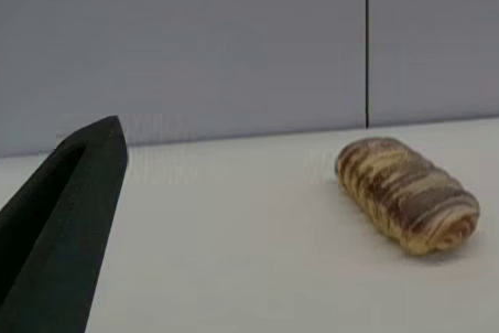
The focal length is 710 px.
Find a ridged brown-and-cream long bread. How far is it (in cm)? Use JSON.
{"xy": [413, 200], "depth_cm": 51.9}
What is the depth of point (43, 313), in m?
0.085
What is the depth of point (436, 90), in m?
0.731
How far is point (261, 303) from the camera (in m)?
0.473
